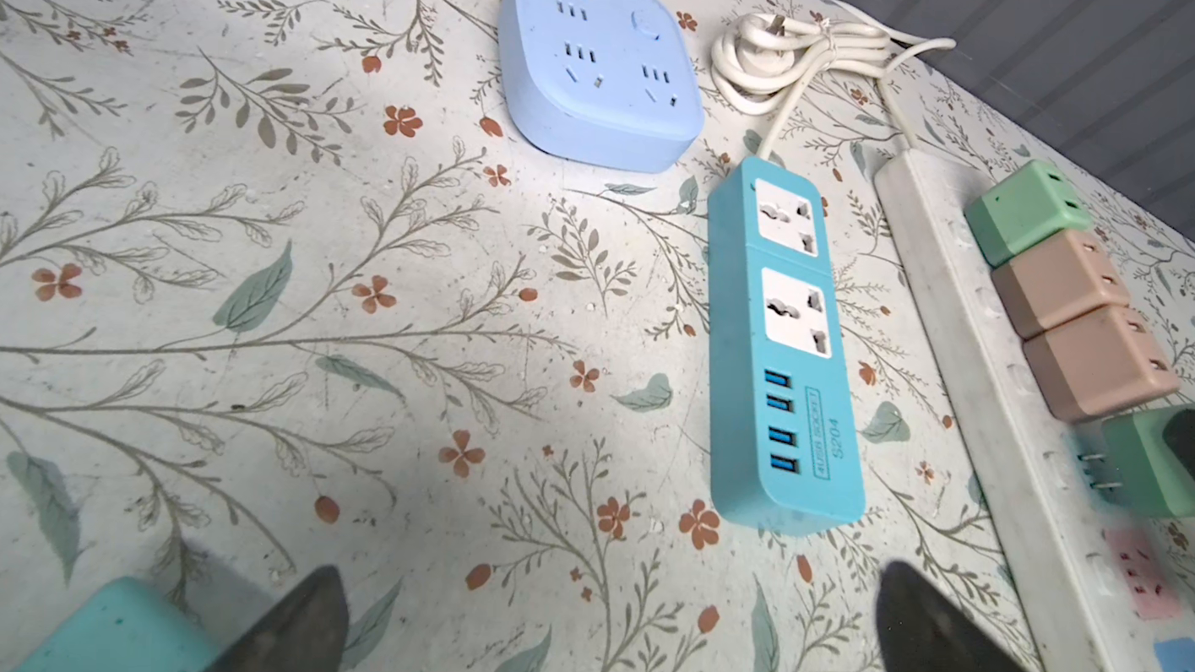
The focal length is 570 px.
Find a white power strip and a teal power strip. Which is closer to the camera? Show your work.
White power strip: at (1125, 650), depth ≈ 23.4 cm
Teal power strip: at (787, 464), depth ≈ 21.1 cm
Comparison: 21.1 < 23.4
Closer: teal power strip
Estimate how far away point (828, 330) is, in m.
0.250
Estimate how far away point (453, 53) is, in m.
0.278
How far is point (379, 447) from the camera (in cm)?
18.4
